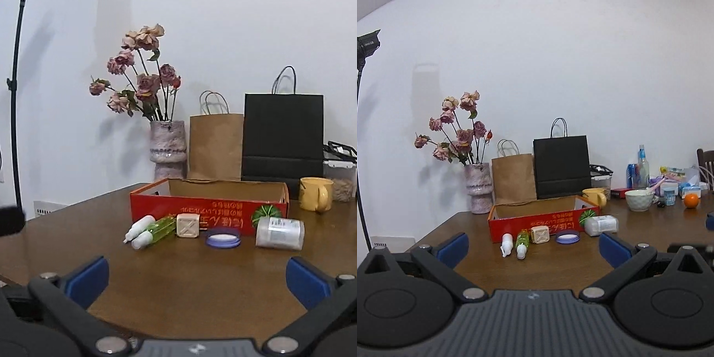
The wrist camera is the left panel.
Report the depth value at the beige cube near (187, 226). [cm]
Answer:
53.9 cm or so.
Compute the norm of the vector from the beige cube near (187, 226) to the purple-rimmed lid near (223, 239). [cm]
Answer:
They're about 7.3 cm apart.
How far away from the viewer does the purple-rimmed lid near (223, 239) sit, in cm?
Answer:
That's 50.6 cm.
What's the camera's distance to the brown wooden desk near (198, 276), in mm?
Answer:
It's about 395 mm away.
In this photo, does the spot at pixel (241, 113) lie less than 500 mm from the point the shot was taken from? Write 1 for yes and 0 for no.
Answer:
0
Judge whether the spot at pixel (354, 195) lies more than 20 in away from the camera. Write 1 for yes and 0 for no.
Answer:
1
